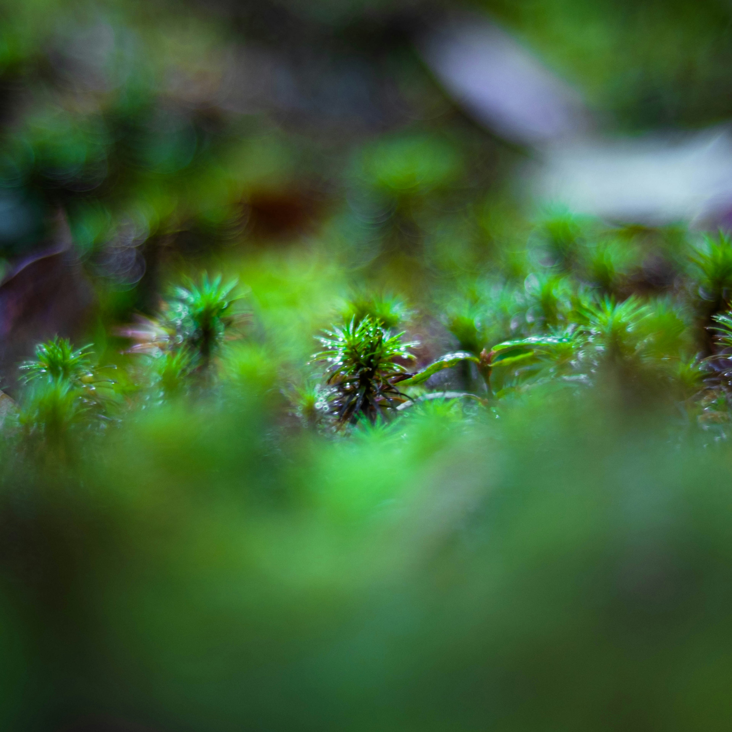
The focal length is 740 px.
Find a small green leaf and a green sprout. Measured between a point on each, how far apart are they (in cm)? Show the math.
Small green leaf: at (523, 347), depth ≈ 10.9 cm
Green sprout: at (186, 333), depth ≈ 11.1 cm
Difference across the image ≈ 5.0 cm
Depth difference = 11.1 - 10.9 = 0.2 cm
Straight-line distance = √(difference across the image² + depth difference²) = √(5.0² + 0.2²) = 5.0 cm
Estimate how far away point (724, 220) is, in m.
0.15
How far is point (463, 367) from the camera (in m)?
0.11
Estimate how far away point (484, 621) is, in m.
0.06
